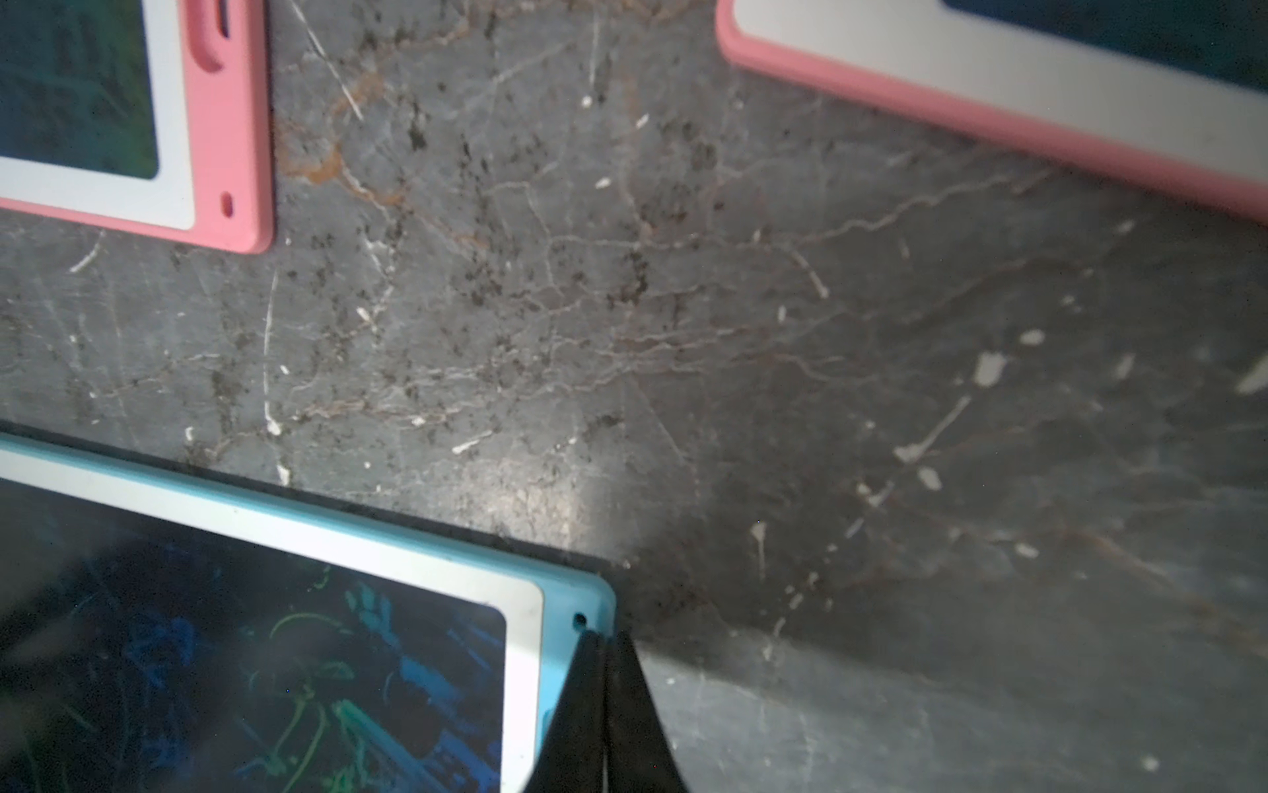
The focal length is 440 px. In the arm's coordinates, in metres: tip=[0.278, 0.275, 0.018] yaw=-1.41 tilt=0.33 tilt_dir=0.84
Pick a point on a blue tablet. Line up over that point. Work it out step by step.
Blue tablet: at (526, 659)
Spot straight below the gripper: (626, 627)
Error right in the picture ~ -0.024 m
Error up in the picture ~ -0.009 m
Picture right, in the arm's axes = (cos(yaw), sin(yaw)) = (cos(-1.41), sin(-1.41)) = (0.160, -0.987)
Picture up, in the arm's axes = (-sin(yaw), cos(yaw)) = (0.987, 0.160)
Move = error right * picture right + error up * picture up = -0.024 * (0.160, -0.987) + (-0.009) * (0.987, 0.160) = (-0.013, 0.022) m
Goal = tip + move = (0.278, 0.275) + (-0.013, 0.022) = (0.265, 0.297) m
Length of the move = sqrt((-0.013)**2 + 0.022**2) = 0.026 m
Lined up already (within 0.02 m)? 0.026 >= 0.02, so no
